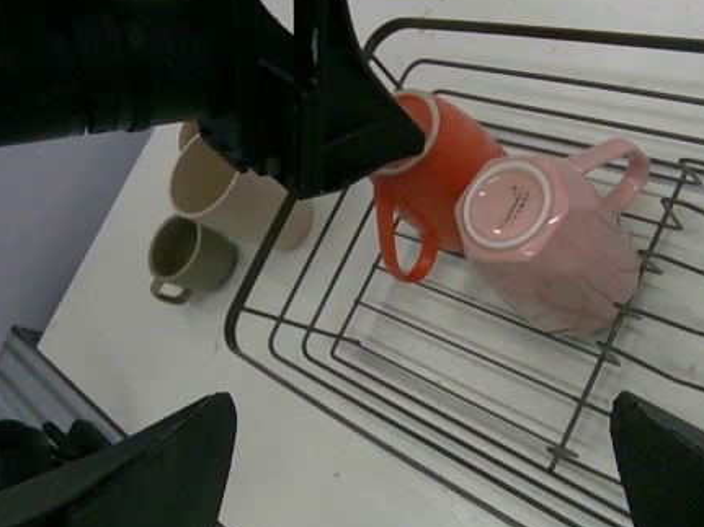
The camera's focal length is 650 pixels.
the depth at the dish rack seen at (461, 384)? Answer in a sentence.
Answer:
The z-distance from the camera to the dish rack seen at (461, 384) is 44.2 cm.
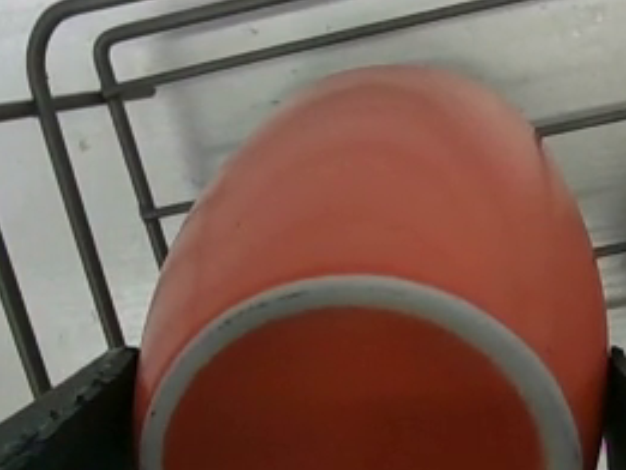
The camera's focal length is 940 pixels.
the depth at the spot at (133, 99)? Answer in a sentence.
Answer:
The z-distance from the camera to the spot at (133, 99) is 24.4 cm.
